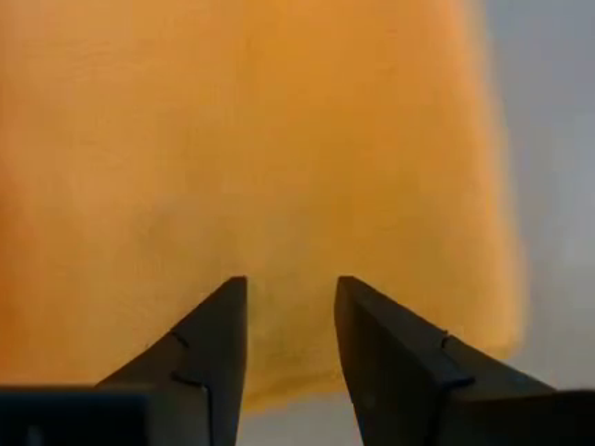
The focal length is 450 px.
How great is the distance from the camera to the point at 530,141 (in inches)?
5.59

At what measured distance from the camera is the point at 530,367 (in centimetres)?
14.1

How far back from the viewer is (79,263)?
0.111m

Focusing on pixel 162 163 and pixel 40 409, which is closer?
pixel 40 409

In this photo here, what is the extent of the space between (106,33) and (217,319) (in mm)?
81

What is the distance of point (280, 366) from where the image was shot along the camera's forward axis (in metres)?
0.122

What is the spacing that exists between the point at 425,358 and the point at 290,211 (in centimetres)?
6.3

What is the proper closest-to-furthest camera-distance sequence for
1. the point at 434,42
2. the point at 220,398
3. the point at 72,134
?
1. the point at 220,398
2. the point at 72,134
3. the point at 434,42

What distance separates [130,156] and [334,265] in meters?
0.063

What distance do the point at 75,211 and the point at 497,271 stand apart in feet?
0.396

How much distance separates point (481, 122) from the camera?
0.138 meters

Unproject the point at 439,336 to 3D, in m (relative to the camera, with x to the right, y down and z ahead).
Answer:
(0.023, 0.019, 0.077)

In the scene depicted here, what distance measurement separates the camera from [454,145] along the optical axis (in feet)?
0.444

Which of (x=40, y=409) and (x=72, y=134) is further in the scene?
(x=72, y=134)

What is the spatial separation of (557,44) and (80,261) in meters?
0.153

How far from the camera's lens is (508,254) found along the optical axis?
140mm

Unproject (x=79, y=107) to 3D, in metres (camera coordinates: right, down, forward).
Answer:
(-0.056, -0.030, 0.110)

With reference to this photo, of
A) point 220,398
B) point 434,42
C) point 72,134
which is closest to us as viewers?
point 220,398

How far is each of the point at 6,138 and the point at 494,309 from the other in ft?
0.471

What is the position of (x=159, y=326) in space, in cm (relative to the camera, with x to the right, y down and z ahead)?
(-3.7, 2.7, 11.5)

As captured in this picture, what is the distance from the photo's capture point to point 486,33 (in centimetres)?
13.8

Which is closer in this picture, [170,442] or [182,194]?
[170,442]

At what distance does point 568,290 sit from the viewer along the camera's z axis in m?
0.145
